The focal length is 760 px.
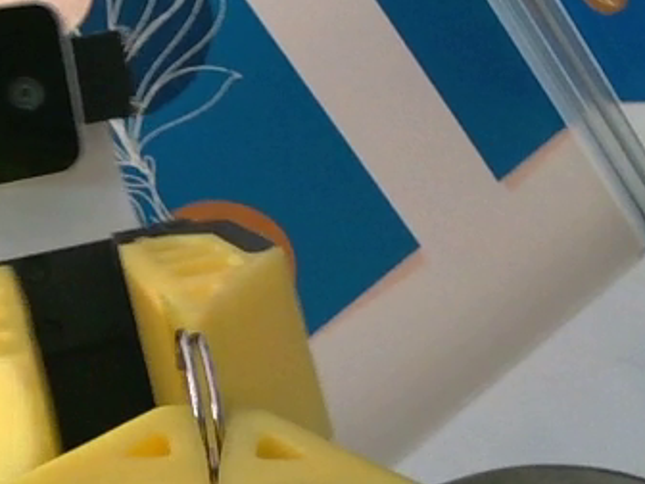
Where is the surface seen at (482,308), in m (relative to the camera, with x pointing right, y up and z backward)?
(0.167, -0.068, -0.846)

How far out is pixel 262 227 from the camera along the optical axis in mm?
753

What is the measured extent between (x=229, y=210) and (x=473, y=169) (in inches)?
10.34

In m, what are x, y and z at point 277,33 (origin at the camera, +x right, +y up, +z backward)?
(-0.044, 0.204, -0.726)

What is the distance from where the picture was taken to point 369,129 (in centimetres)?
77.2

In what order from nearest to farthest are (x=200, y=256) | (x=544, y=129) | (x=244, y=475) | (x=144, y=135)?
(x=244, y=475), (x=200, y=256), (x=144, y=135), (x=544, y=129)

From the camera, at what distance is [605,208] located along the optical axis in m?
0.88

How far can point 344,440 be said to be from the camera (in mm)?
823

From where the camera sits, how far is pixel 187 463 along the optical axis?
7.7 cm

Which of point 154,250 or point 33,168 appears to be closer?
point 154,250

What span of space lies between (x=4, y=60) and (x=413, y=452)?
0.67 m

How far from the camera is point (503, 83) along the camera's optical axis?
2.662 ft

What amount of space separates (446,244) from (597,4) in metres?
0.27

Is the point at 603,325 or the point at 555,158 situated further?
the point at 555,158

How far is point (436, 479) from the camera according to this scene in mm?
722

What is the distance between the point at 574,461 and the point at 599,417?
48mm

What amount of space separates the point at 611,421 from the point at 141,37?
0.52 metres

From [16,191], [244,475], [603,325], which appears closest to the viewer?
[244,475]

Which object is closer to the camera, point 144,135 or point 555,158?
point 144,135

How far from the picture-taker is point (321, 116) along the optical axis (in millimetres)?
754

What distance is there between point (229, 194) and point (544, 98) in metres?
0.35

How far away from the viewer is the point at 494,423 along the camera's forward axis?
29.12 inches

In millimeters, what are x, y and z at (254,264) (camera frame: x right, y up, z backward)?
(-12, -4, -126)
